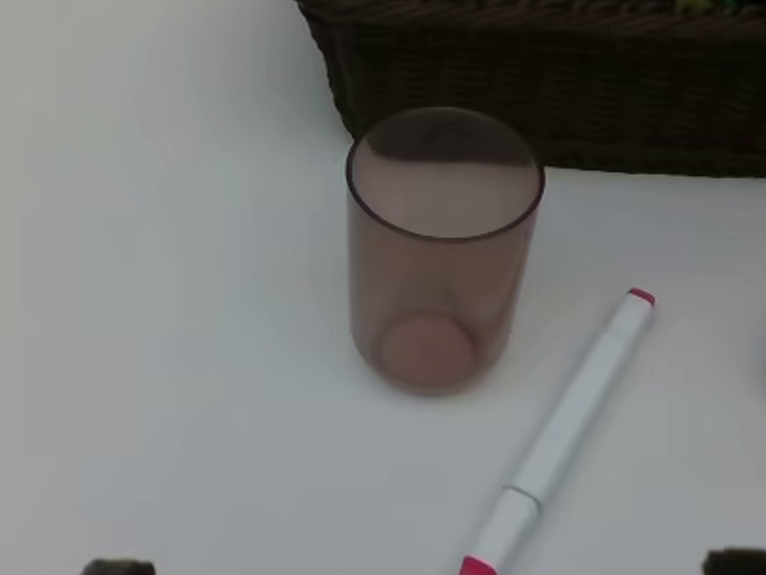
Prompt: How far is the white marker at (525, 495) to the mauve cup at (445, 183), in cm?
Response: 12.1 cm

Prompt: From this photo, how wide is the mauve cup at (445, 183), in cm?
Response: 6.5 cm

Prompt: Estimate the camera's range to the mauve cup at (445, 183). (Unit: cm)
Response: 43.3 cm

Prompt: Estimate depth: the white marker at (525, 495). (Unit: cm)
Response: 43.7 cm

